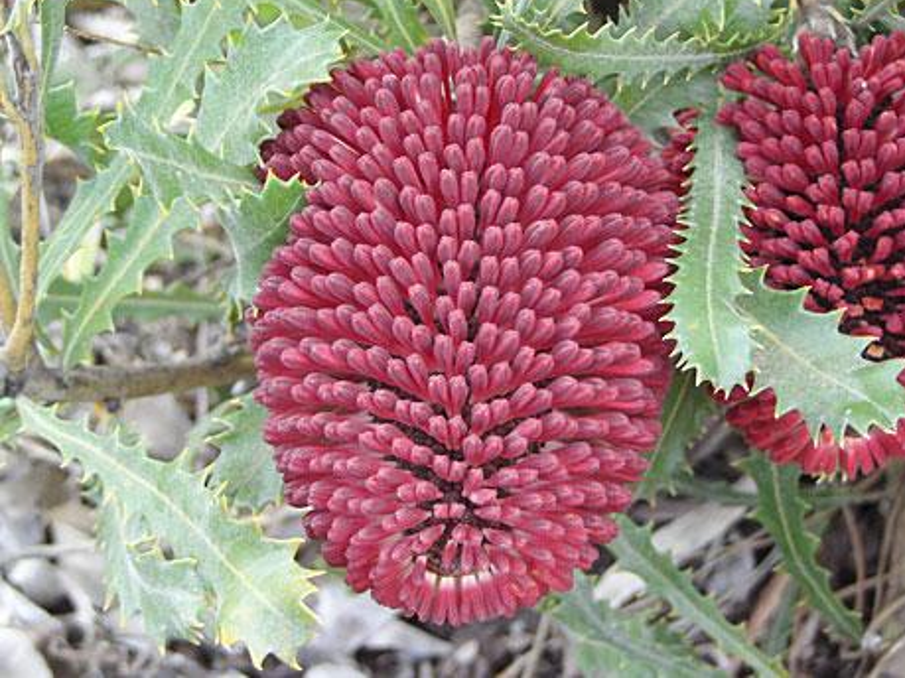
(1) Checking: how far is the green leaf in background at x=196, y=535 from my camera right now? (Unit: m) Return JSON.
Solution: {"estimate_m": 0.35}
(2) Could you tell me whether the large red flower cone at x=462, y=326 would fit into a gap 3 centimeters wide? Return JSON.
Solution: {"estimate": false}
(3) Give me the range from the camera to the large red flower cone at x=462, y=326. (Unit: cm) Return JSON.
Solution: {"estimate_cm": 32}
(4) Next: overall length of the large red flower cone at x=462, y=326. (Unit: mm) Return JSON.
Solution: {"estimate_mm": 89}
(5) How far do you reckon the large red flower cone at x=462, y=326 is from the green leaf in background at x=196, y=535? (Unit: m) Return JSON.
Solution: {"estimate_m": 0.06}
